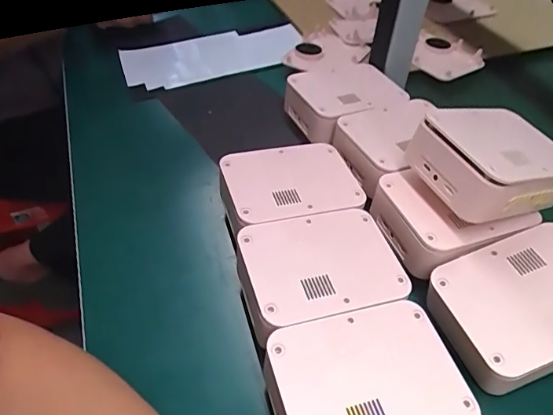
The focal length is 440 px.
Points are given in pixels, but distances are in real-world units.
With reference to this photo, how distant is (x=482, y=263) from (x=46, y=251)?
876 mm

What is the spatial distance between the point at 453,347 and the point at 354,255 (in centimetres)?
10.6

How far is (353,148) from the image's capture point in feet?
1.518

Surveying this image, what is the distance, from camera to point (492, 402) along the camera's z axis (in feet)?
1.098

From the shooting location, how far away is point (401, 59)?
21.96 inches

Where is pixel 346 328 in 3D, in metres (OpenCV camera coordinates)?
(0.051, 0.089, 0.323)

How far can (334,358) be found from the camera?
0.307 metres

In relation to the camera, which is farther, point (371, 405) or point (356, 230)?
point (356, 230)

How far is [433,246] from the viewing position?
366 mm

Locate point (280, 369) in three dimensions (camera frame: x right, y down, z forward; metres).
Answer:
(0.002, 0.109, 0.298)

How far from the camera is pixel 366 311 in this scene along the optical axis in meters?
0.334

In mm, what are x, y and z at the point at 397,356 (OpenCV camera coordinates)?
(85, 105, 311)

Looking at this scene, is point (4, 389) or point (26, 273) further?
point (26, 273)

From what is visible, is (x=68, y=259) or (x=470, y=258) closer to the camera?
(x=470, y=258)

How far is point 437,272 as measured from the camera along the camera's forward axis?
0.363m

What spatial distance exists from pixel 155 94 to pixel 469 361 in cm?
48.5

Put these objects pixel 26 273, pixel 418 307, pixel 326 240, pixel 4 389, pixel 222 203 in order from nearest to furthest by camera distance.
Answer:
pixel 4 389 → pixel 418 307 → pixel 326 240 → pixel 222 203 → pixel 26 273

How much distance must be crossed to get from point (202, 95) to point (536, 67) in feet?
1.669

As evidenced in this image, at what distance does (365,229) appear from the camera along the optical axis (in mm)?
394

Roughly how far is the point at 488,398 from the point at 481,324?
0.059 meters

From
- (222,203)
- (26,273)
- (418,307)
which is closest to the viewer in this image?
(418,307)

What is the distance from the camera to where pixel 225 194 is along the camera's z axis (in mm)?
454

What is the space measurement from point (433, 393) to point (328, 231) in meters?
0.148
